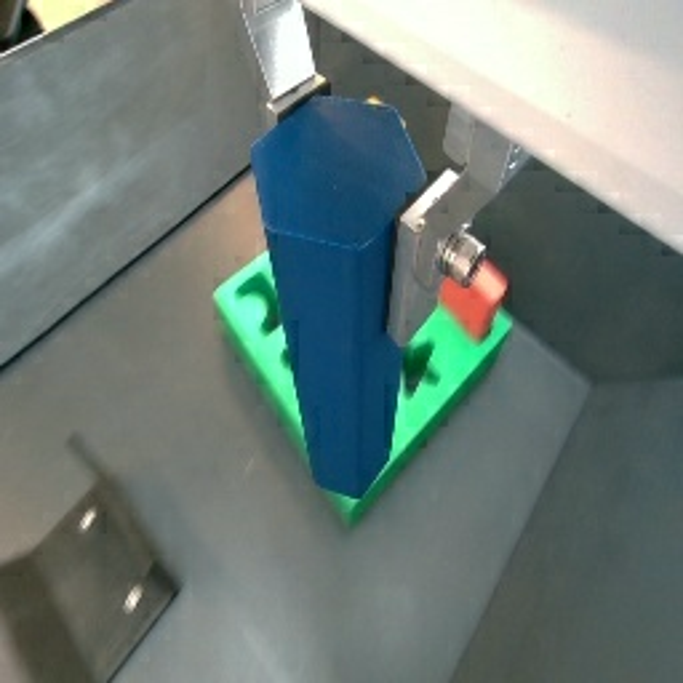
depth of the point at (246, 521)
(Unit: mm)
roughly 396 mm
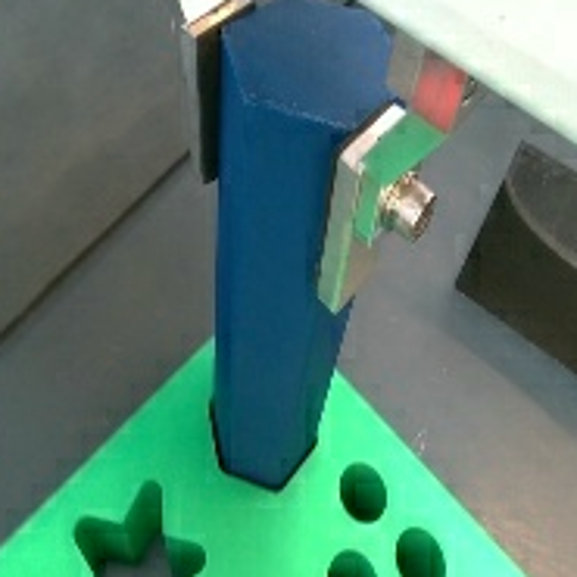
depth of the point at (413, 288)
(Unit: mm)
roughly 356 mm
